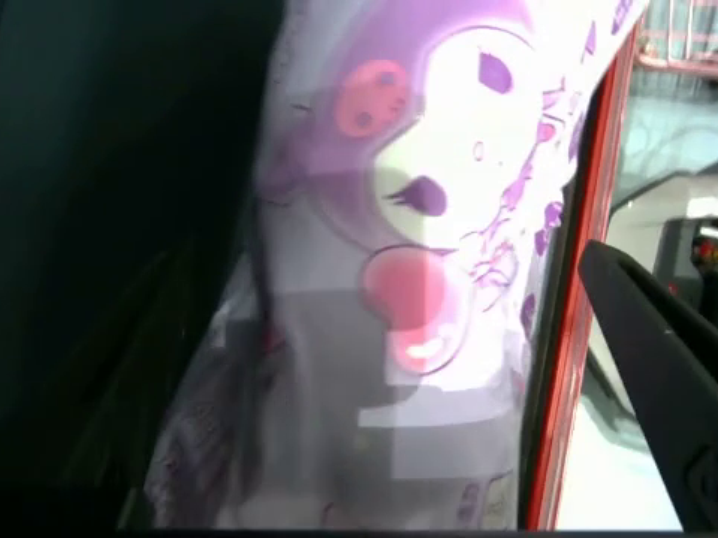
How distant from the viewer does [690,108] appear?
1.001 metres

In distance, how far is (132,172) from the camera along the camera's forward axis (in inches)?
9.57

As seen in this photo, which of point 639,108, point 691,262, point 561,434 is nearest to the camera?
point 561,434

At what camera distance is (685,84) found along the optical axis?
101.6cm

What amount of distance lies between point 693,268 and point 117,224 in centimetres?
89.6

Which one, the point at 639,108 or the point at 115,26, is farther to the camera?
the point at 639,108

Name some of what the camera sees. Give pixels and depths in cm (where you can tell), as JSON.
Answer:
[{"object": "pink cart basket", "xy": [717, 36], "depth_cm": 97.4}, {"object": "pack", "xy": [401, 256]}]

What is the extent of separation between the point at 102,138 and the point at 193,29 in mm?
71

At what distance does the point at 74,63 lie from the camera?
9.71 inches

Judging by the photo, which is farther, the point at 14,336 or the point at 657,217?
the point at 657,217

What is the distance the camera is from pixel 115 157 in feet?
0.799

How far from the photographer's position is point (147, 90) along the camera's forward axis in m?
0.246

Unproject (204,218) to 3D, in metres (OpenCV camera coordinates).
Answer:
(-0.076, -0.024, 0.242)

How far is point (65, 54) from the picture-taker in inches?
9.72

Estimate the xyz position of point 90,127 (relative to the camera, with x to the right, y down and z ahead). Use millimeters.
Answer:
(-133, -70, 245)

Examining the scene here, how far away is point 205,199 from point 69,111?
82mm

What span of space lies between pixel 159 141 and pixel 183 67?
0.039 metres

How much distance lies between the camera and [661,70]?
3.422ft
